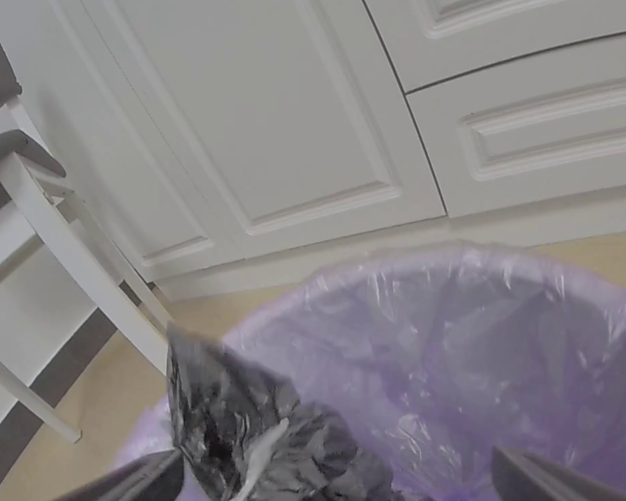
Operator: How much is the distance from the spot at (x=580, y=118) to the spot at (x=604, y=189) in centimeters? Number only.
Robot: 10.7
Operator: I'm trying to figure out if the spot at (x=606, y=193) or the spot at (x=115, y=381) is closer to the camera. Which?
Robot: spot at (x=606, y=193)
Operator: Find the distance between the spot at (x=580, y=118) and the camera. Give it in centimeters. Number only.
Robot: 32.8
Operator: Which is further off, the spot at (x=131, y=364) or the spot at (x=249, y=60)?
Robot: spot at (x=131, y=364)
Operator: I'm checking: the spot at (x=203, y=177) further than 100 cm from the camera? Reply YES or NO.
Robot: NO
